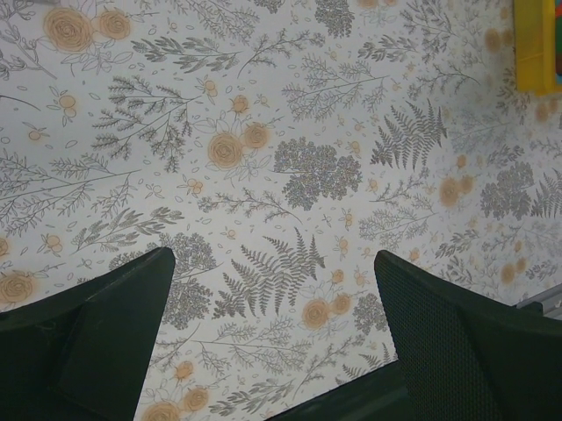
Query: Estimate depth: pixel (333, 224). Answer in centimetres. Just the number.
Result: 45.1
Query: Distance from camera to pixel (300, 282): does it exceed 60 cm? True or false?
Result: false
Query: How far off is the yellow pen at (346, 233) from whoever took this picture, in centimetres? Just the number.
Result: no yellow pen visible
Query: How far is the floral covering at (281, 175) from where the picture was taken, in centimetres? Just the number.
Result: 41.5
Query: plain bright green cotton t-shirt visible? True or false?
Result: false
